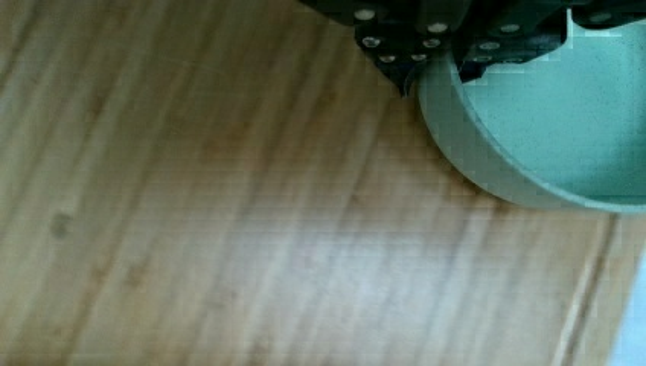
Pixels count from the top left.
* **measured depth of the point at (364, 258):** 7.8 inches
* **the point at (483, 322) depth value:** 7.8 inches
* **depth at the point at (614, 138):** 7.4 inches
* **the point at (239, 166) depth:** 7.8 inches
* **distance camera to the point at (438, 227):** 7.9 inches
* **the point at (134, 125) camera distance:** 7.8 inches
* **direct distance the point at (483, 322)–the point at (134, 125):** 6.6 inches
